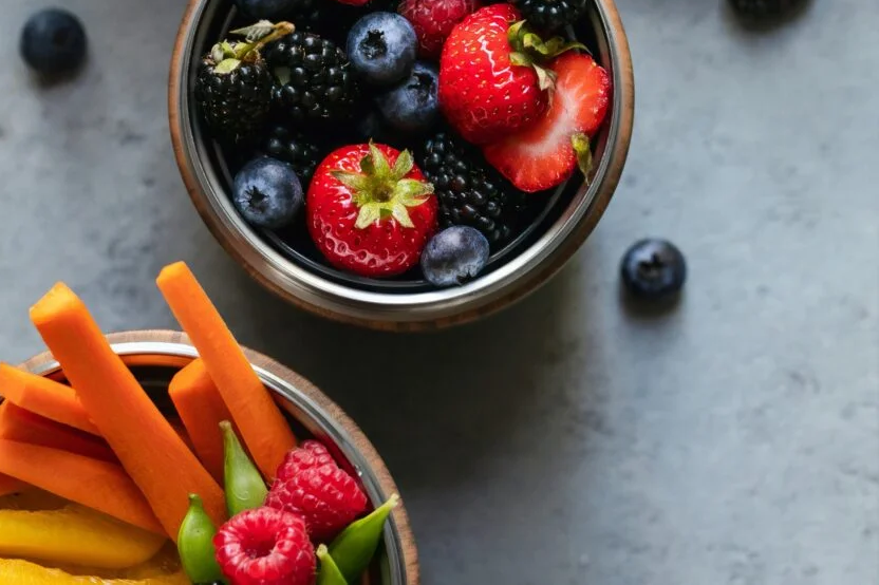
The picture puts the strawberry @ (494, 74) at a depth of thirty-six centimetres.
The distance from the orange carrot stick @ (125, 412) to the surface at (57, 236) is ten centimetres.
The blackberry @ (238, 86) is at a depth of thirty-seven centimetres.
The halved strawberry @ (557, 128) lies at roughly thirty-seven centimetres from the camera.
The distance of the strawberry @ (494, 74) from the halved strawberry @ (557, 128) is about two centimetres.
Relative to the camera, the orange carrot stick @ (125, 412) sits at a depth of thirty-six centimetres.
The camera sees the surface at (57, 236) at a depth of forty-four centimetres.
